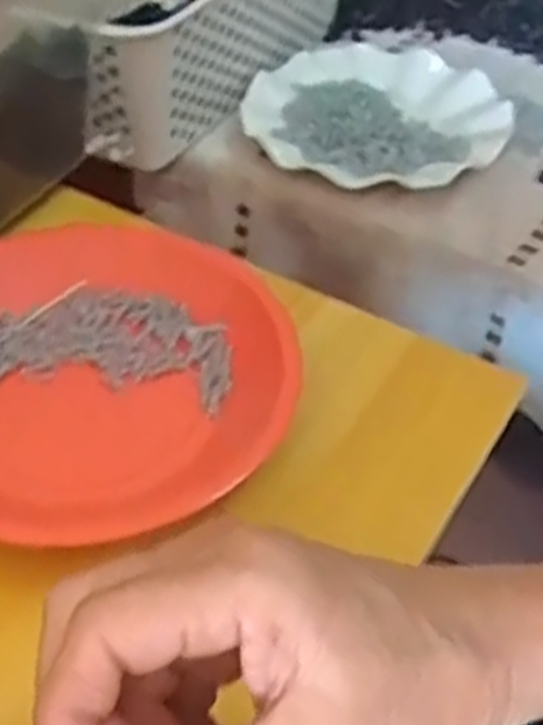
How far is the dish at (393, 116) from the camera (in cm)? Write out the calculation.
Edges: (239, 116), (514, 116)
Real span ~ 20.1 cm
Span in the image = 514 - 239 = 275 px
Focal length ~ 930 px
Distance = focal length * real span / span in the image = 930 * 20.1 / 275 = 68.0 cm
